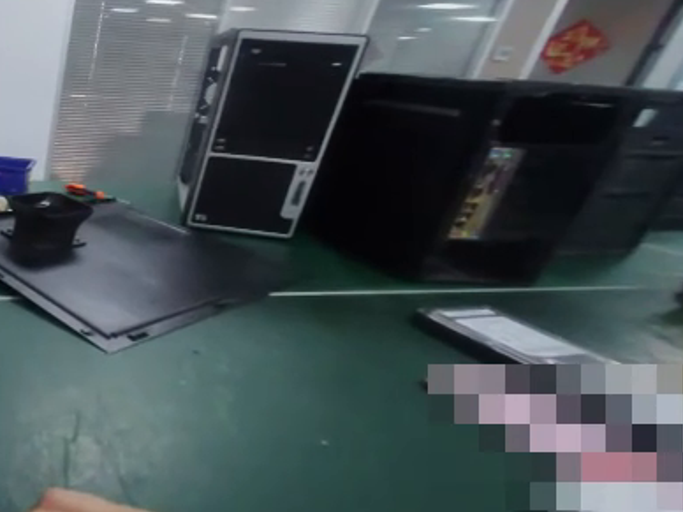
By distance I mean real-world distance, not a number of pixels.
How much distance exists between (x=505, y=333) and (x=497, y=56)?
3779 mm

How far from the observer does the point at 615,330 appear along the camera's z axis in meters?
0.997

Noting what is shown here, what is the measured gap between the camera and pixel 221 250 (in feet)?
2.931

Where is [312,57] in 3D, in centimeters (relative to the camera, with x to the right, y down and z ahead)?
(-2.6, -36.9, 85.2)

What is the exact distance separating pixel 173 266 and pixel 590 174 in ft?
1.814

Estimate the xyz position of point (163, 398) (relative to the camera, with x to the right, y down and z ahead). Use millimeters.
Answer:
(-130, 159, 469)

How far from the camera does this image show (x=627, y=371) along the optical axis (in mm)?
633

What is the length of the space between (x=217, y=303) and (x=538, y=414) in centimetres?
28.9

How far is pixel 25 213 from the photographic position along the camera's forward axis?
2.111 feet

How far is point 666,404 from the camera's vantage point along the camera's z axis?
2.076 feet

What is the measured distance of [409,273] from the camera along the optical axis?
3.129ft

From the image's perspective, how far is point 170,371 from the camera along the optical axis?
0.511m

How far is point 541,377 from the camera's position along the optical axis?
61.7 cm

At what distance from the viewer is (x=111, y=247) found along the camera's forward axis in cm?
76.1

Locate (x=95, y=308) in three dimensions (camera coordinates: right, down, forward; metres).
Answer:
(-0.233, 0.082, 0.571)

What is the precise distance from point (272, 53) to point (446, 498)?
2.318ft
